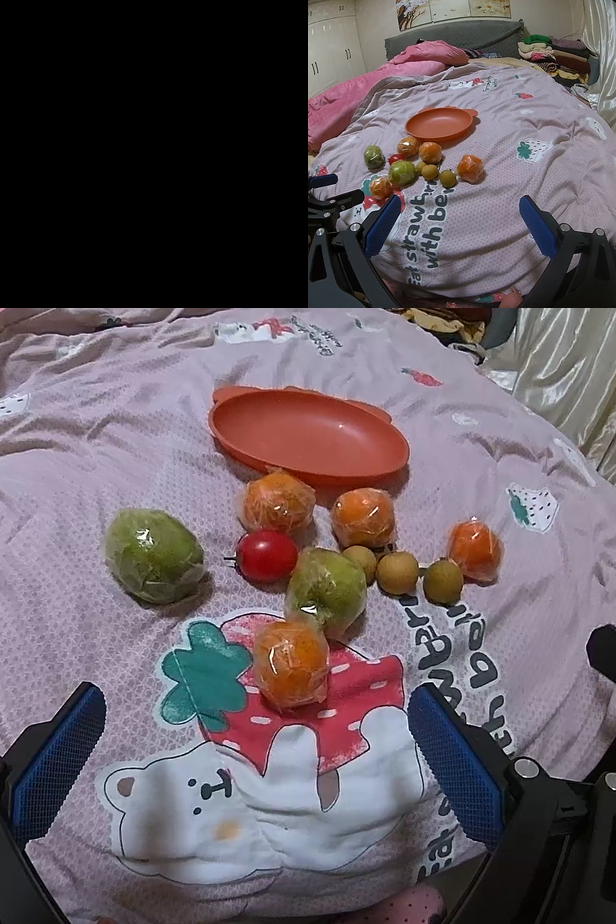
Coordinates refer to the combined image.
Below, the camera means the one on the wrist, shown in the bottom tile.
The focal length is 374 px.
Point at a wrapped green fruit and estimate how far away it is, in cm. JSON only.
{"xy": [155, 556], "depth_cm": 16.8}
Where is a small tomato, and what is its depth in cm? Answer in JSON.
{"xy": [267, 556], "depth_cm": 19.6}
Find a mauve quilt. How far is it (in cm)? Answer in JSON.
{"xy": [24, 455], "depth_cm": 25.0}
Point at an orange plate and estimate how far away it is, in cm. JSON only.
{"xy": [309, 439], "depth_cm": 28.9}
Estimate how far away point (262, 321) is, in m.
0.511
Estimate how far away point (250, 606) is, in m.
0.197
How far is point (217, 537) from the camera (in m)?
0.216
